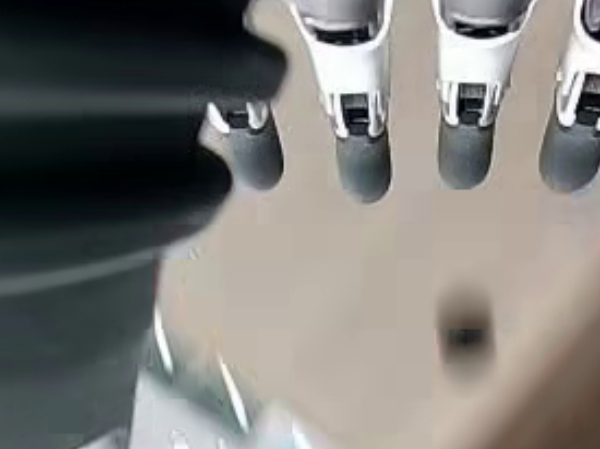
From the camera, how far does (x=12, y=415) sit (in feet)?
0.259

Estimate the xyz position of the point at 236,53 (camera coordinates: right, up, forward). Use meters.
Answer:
(-0.006, 0.015, 0.067)

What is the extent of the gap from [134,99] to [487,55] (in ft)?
0.340

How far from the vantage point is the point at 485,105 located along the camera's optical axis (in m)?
0.167

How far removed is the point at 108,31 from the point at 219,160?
0.023 meters

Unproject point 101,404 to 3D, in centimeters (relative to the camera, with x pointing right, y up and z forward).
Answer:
(-2.5, -2.3, 8.6)

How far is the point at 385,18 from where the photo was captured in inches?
5.70

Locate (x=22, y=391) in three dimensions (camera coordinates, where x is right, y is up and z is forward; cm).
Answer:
(-3.2, -1.9, 7.8)

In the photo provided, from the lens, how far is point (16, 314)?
7.2 centimetres

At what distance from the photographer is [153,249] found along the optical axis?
0.242ft

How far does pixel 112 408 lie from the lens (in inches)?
3.51

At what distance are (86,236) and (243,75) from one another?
21 millimetres

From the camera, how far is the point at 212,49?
65mm

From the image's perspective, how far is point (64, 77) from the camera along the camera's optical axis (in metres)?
0.057

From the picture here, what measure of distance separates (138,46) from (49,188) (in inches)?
0.60

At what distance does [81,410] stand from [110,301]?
17mm

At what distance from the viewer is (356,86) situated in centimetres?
15.7
